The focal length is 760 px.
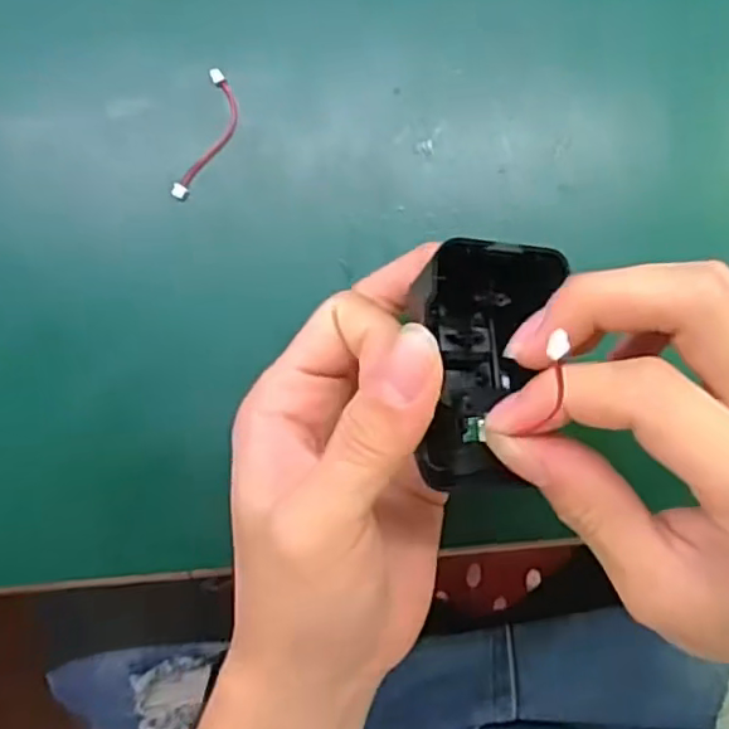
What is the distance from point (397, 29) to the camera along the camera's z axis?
1.004ft

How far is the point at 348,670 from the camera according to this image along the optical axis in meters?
0.226

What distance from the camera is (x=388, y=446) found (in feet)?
0.645

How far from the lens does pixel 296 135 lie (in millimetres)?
307

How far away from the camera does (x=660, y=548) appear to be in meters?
0.191

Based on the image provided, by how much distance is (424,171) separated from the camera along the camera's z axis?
0.302 m

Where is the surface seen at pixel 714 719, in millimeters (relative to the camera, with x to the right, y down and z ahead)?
(180, 180, 371)

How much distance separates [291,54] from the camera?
12.14 inches

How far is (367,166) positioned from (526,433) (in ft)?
0.501

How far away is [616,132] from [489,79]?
0.189ft

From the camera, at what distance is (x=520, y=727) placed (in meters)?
0.386

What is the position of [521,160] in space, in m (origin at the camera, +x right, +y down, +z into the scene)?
(0.066, -0.084, 0.299)

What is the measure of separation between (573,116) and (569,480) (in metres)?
0.174

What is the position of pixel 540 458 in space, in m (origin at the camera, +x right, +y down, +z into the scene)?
(0.047, 0.024, 0.195)

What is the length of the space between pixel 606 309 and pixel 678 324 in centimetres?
1.8

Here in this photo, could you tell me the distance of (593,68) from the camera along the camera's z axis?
307 mm
